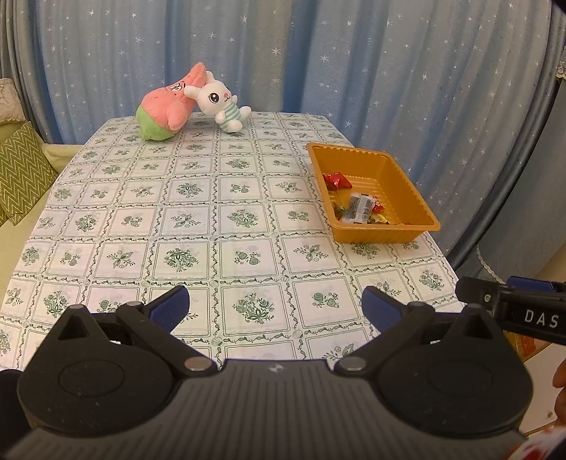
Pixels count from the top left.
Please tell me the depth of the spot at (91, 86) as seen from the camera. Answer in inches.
33.7 in.

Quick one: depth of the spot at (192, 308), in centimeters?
Somewhere near 32.1 cm.

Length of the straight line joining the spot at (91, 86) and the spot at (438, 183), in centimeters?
Estimated: 171.8 cm.

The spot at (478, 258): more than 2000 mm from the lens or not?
nope

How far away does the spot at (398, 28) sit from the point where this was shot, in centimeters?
Roughly 66.8 cm.

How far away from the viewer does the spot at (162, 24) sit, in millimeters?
724 mm, roughly.

